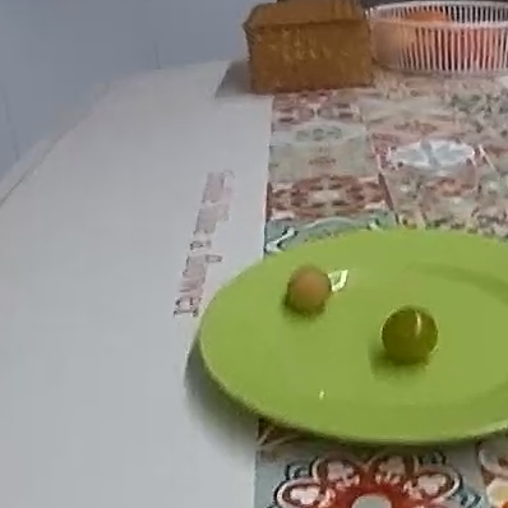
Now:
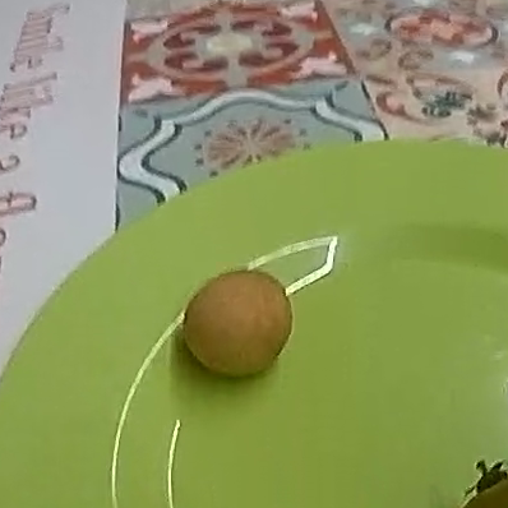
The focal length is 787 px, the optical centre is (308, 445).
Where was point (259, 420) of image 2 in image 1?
[323, 324]
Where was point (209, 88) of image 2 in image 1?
[314, 216]
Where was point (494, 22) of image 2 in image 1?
[482, 183]
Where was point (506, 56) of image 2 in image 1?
[482, 199]
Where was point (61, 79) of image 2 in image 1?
[232, 208]
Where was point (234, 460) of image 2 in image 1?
[310, 334]
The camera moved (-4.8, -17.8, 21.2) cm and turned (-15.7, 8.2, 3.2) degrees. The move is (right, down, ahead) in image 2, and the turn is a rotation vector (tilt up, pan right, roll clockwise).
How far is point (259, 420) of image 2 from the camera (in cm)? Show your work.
Same point in image 1: (323, 324)
Lens distortion: small
Corrected for the turn = (323, 324) rotated by (15.7, -8.2, -3.2) degrees = (192, 88)
Disparity in y = 88 − 420 = -332 px
Pixels from centre = 88 − 445 = -357 px
Depth = (focal length × move down − pixels from centre × move ahead) / disparity = (787 × (-17.8) − (-357) × 21.2) / (-332) = (-14008.6 − (-7568.4)) / (-332) = -6440.2 / (-332) = 19.4 cm
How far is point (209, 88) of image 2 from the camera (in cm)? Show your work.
Same point in image 1: (314, 216)
Lens distortion: too large to triangulate
Depth ≈ 30.0 cm
